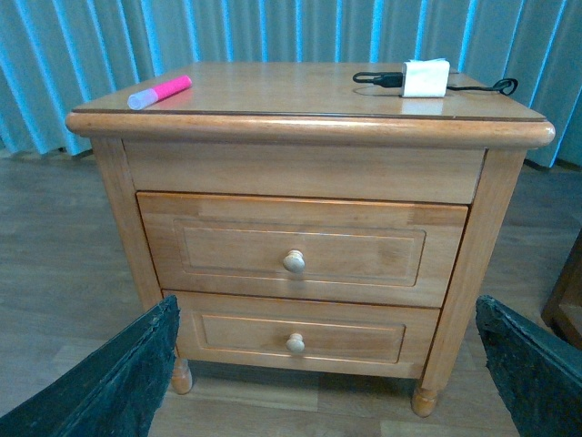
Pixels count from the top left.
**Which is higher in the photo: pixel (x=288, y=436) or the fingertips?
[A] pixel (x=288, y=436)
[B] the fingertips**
[B] the fingertips

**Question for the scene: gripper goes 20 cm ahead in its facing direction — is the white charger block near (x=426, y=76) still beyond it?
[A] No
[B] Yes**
[B] Yes

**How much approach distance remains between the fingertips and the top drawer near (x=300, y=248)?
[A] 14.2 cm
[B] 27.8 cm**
[B] 27.8 cm

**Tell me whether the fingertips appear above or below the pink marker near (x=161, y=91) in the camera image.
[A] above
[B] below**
[B] below

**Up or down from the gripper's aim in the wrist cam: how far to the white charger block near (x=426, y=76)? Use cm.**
1.2 cm up

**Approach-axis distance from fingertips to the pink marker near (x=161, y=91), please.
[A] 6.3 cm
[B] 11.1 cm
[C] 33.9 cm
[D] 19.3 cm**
[C] 33.9 cm

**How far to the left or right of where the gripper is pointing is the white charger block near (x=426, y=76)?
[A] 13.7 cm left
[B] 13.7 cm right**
[B] 13.7 cm right

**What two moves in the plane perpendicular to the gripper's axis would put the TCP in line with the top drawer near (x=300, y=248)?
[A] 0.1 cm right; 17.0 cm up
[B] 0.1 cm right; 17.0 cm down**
[B] 0.1 cm right; 17.0 cm down

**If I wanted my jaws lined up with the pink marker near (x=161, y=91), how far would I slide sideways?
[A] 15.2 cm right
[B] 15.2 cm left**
[B] 15.2 cm left

